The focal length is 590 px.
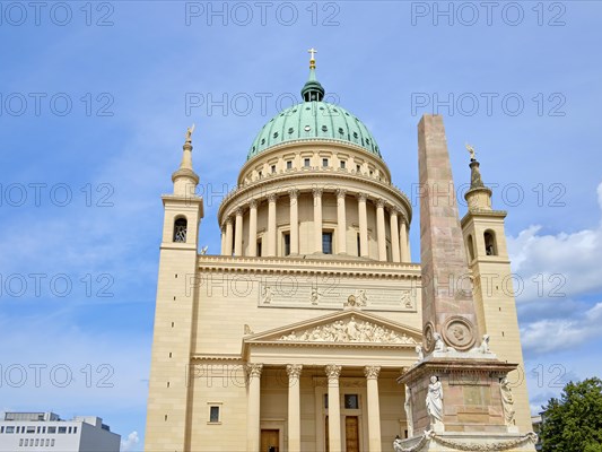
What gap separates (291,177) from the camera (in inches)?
2126

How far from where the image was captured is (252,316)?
131 feet

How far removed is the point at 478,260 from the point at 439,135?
1060 inches

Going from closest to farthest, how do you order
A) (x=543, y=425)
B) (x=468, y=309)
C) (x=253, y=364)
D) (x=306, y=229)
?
(x=468, y=309), (x=253, y=364), (x=543, y=425), (x=306, y=229)

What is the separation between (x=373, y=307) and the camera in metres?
41.5

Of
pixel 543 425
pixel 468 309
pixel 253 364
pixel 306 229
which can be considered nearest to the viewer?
pixel 468 309

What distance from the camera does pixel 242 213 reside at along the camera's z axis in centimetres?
5673

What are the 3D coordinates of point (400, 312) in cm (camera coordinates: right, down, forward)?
(695, 604, 4156)

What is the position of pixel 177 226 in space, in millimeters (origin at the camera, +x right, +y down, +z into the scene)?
(-8804, 40, 42332)

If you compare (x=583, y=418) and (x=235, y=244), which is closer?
(x=583, y=418)

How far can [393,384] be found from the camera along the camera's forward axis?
130 feet

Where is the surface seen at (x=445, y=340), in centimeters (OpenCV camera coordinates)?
(362, 287, 1488)

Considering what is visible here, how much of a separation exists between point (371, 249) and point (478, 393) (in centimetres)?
3932

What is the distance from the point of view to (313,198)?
178ft

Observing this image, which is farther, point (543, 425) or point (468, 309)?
point (543, 425)

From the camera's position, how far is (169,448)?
34217 mm

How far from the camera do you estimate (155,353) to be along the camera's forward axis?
36.7 metres

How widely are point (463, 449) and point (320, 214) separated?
39460mm

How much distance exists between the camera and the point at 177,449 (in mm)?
34159

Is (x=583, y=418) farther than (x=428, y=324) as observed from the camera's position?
Yes

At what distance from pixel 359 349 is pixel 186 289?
12.0 metres

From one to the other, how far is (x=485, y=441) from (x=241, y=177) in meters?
51.1

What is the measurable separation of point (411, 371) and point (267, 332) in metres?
21.0
